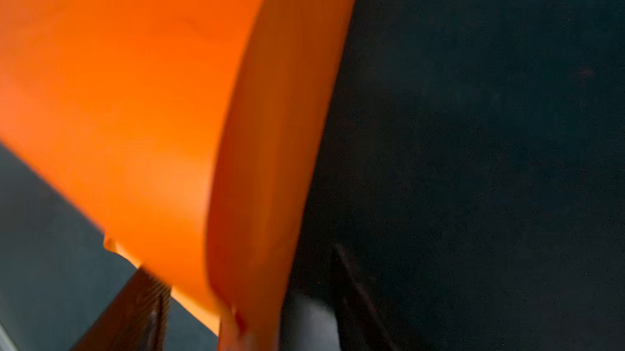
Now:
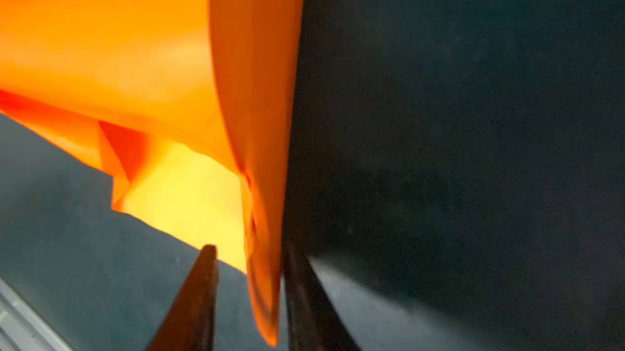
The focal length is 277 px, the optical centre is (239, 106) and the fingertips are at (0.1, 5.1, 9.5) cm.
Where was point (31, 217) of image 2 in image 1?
[15, 228]
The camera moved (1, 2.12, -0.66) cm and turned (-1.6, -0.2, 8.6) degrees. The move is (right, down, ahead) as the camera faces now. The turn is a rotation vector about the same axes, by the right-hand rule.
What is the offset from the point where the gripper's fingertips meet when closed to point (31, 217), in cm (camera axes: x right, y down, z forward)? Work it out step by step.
Same point in image 1: (15, 228)
Lens distortion: small
With the camera's turn undone = (15, 228) rotated by (1.6, 0.2, -8.6) degrees = (39, 250)
Parallax in y = 250 - 217 = 33 px
Pixels from centre = 250 - 106 = 144 px
Depth = (focal length * move down - pixels from centre * move ahead) / parallax = (277 * 2.12 - 144 * (-0.66)) / 33 = (587.24 - (-95.04)) / 33 = 682.28 / 33 = 20.7 cm
Right of the camera: about -15.6 cm
Down from the camera: about 7.8 cm
From the fingertips = (right, down, depth) - fingertips = (-15.6, 7.8, 20.7) - (0.1, 5.1, 9.5) = (-15.7, 2.7, 11.2) cm
Would closing now pinch that exact spot? no
